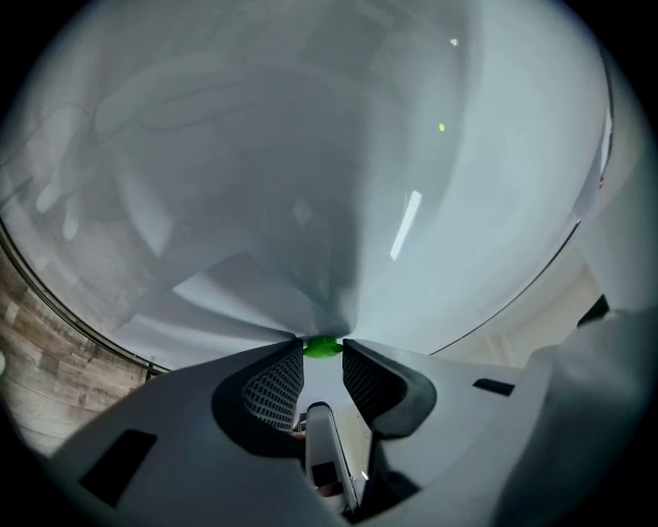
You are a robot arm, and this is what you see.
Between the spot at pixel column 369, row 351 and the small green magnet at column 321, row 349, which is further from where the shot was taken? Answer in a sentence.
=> Between the spot at pixel column 369, row 351 and the small green magnet at column 321, row 349, the one that lies farther from the camera is the small green magnet at column 321, row 349.
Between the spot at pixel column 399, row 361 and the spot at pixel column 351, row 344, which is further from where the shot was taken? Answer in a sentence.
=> Between the spot at pixel column 399, row 361 and the spot at pixel column 351, row 344, the one that lies farther from the camera is the spot at pixel column 351, row 344.
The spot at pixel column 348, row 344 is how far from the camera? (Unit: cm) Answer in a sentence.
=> The spot at pixel column 348, row 344 is at a depth of 9.9cm.
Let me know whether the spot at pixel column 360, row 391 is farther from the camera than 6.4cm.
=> yes
